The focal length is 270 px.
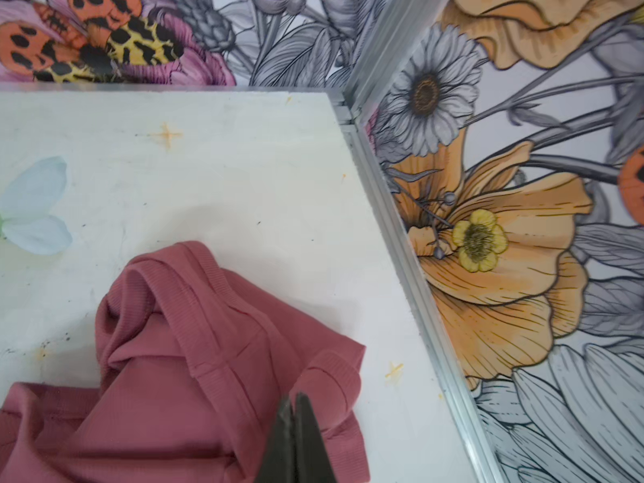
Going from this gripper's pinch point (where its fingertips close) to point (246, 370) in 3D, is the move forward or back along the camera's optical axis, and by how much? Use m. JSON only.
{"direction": "forward", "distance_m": 0.064}

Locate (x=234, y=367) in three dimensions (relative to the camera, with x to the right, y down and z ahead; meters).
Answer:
(-0.052, 0.070, 0.152)

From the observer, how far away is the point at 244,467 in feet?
0.43

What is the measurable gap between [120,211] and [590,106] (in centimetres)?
37.3

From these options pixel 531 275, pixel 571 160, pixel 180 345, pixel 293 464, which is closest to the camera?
pixel 293 464

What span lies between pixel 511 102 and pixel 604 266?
5.75 inches

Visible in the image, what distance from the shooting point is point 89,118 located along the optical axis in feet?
0.76

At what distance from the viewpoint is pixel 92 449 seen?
0.12 m

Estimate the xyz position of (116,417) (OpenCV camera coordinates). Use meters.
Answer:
(-0.107, 0.085, 0.125)

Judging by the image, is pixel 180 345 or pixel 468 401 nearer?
pixel 180 345

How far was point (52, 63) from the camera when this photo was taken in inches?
9.36

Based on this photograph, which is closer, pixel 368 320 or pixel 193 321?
pixel 193 321

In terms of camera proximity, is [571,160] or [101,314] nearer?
[101,314]

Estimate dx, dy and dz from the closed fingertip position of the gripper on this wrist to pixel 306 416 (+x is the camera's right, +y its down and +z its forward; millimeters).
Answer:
(6, -7, -14)

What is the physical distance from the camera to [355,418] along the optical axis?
0.22m

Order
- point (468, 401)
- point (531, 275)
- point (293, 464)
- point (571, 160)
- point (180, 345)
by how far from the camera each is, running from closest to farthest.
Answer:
1. point (293, 464)
2. point (180, 345)
3. point (571, 160)
4. point (531, 275)
5. point (468, 401)

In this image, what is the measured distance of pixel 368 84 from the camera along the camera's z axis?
15.10 inches

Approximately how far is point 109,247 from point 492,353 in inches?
15.45

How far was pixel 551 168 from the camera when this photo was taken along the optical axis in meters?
0.25

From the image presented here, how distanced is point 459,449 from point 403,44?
0.41 m

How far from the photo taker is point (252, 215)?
263 mm

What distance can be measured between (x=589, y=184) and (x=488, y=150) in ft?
0.27

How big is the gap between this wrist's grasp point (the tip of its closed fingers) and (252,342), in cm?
8.3

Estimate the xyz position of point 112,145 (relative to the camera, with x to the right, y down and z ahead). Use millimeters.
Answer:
(-193, -83, 233)

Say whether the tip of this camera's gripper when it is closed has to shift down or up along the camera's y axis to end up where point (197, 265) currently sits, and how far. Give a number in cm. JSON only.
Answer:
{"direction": "up", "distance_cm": 4.0}

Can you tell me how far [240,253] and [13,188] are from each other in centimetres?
18.2

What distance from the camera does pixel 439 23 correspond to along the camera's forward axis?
0.31 m
